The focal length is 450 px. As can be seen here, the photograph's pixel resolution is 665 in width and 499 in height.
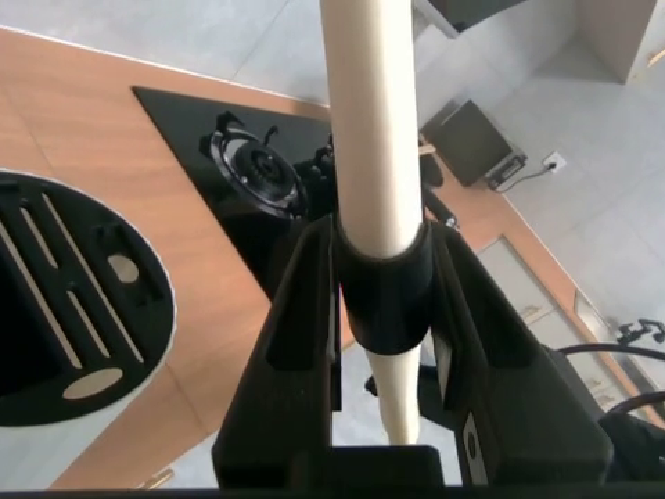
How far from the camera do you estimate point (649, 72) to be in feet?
5.441

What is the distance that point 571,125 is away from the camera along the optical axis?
180.0cm

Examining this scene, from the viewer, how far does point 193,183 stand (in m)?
0.648

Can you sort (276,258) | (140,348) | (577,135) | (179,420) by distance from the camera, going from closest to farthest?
(140,348) < (179,420) < (276,258) < (577,135)

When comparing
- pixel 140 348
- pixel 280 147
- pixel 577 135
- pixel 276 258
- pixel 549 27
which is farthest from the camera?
pixel 577 135

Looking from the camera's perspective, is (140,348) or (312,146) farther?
(312,146)

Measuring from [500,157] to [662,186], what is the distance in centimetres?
64.9

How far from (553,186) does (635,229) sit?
352 millimetres

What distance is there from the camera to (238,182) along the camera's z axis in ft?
2.379

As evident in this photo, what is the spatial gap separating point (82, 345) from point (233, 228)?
458 millimetres

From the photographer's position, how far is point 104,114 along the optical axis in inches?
23.73

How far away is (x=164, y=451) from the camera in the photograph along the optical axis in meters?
0.399

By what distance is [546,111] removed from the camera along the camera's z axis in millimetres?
1834

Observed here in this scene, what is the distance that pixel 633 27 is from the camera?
4.010 ft

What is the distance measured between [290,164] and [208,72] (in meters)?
0.230

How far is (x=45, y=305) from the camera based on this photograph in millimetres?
204

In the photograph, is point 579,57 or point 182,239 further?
point 579,57

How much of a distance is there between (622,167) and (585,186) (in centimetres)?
15.1

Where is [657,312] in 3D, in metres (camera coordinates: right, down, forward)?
(1.297, 0.252, 1.725)

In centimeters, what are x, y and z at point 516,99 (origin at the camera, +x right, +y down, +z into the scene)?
(77.9, -63.8, 187.7)

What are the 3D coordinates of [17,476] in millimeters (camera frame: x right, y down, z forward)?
(-134, 96, 191)

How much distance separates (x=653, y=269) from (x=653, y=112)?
605 mm

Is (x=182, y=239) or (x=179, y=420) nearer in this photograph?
(x=179, y=420)
